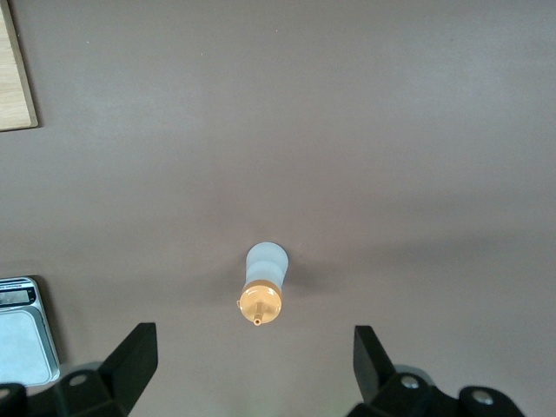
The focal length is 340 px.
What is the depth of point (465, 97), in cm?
51.4
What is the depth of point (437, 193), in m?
0.546
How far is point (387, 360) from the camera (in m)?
0.118
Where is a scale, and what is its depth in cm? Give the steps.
Pixel: (29, 362)
Edges: (29, 278), (29, 385)
Span in pixels = 385 − 278 = 107 px
True span ≈ 19.5 cm
Depth = focal length × true span ÷ span in pixels = 340 × 19.5 ÷ 107 = 62.0 cm
